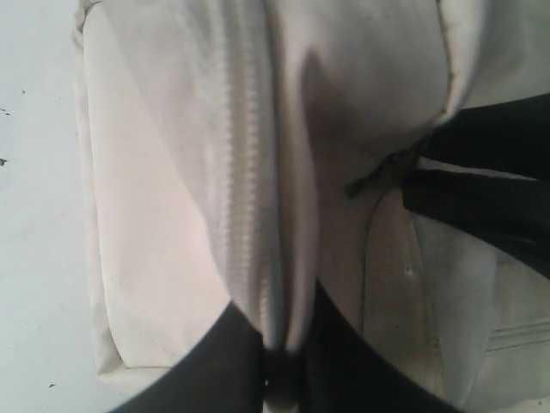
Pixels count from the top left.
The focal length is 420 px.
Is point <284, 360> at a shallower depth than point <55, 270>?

Yes

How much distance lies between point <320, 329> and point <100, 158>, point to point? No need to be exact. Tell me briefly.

The segment joining point <320, 329> and point <100, 158> has a length of 0.20 metres.

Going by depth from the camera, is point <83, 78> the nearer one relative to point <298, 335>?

No

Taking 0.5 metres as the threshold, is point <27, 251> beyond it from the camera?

No

